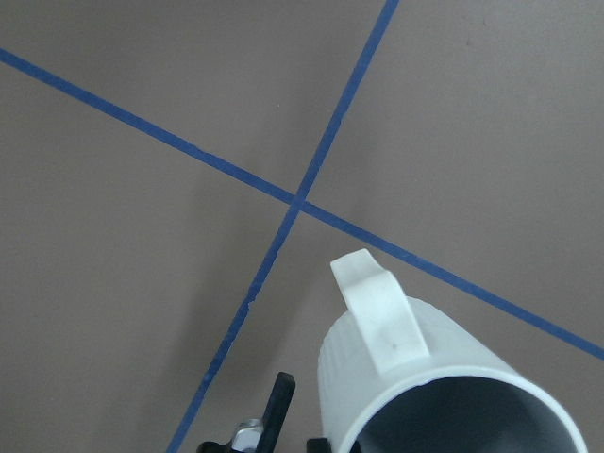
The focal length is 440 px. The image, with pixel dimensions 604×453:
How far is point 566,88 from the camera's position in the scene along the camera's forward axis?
1.250 feet

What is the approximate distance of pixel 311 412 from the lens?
0.419 metres

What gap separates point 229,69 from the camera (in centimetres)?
37.7

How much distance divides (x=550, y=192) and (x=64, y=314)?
0.456 metres

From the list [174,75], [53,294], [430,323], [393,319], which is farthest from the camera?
[53,294]

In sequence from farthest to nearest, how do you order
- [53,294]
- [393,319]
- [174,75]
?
[53,294]
[174,75]
[393,319]

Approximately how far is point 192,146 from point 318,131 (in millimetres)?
111

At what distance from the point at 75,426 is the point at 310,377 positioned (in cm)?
22.9

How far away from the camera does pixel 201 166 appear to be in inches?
15.25

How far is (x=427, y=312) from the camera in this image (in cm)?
21.6

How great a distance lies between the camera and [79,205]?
391 millimetres

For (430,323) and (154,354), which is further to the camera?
(154,354)

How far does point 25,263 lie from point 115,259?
0.082 metres

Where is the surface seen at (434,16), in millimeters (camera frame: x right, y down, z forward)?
(112, -181, 372)

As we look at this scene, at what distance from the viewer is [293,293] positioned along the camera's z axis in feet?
1.324

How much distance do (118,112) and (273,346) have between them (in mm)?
251

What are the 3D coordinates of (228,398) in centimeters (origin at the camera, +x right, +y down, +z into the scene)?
(-7.0, 16.1, 41.6)

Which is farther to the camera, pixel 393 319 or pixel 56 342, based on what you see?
pixel 56 342

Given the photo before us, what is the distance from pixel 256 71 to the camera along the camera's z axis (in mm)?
377

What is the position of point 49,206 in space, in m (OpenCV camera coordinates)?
(-0.225, -0.020, 0.390)

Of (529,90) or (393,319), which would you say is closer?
(393,319)

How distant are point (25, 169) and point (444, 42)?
382 mm

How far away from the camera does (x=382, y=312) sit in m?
0.151
